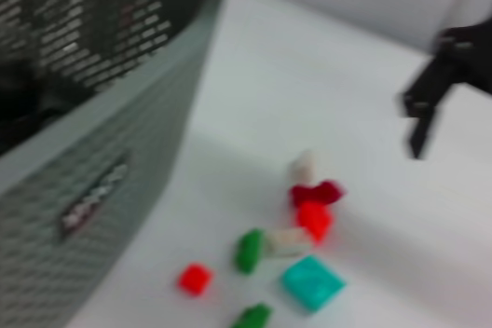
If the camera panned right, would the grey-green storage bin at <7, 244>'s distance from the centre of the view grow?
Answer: Yes
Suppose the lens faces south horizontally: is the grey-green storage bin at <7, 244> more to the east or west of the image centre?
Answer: East
